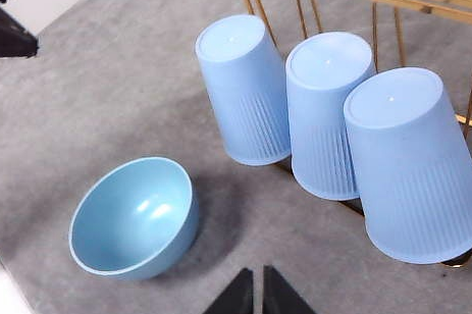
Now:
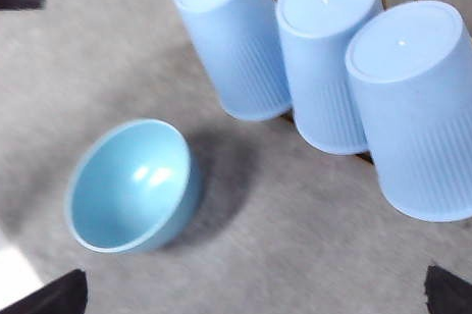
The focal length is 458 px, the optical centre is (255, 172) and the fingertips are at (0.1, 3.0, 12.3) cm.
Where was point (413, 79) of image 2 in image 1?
[401, 127]
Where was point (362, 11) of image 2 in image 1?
[358, 73]
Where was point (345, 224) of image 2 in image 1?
[331, 267]
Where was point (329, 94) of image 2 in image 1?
[327, 142]
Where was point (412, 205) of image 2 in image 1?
[395, 245]
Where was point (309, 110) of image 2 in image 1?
[307, 156]
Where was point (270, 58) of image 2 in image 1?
[275, 111]
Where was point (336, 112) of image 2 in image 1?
[332, 160]
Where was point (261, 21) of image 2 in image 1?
[270, 77]
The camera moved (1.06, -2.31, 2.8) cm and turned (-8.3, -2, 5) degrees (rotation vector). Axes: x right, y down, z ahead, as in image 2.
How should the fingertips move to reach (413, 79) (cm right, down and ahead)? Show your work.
Match in image 1: (401, 127)
Lens distortion: small
With the camera's turn undone = (401, 127) rotated by (8.3, 2, -5) degrees = (415, 44)
Shift in y = 44 - 79 = -35 px
Pixels from centre = 44 - 172 = -128 px
Depth = (focal length * move down - pixels from centre * move ahead) / shift = (458 * (-2.31) - (-128) * 2.8) / (-35) = (-1057.98 - (-358.4)) / (-35) = -699.58 / (-35) = 20.0 cm
Right of the camera = (x - centre x) * depth / focal length = (413 - 255) * 20.0 / 458 = 6.9 cm
Down from the camera = (y - centre y) * depth / focal length = (79 - 172) * 20.0 / 458 = -4.1 cm
From the fingertips = (right, down, depth) - fingertips = (6.9, -4.1, 20.0) - (0.1, 3.0, 12.3) = (6.8, -7.1, 7.7) cm
Between the fingers? no
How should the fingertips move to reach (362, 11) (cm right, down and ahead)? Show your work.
Match in image 1: (358, 73)
Lens distortion: small, but the shift is too small to rely on once the turn is undone
Depth ~ 24.2 cm
Right of the camera = (x - centre x) * depth / focal length = (362 - 255) * 24.2 / 458 = 5.7 cm
Down from the camera = (y - centre y) * depth / focal length = (11 - 172) * 24.2 / 458 = -8.5 cm
From the fingertips = (right, down, depth) - fingertips = (5.7, -8.5, 24.2) - (0.1, 3.0, 12.3) = (5.6, -11.5, 11.9) cm
Between the fingers? no
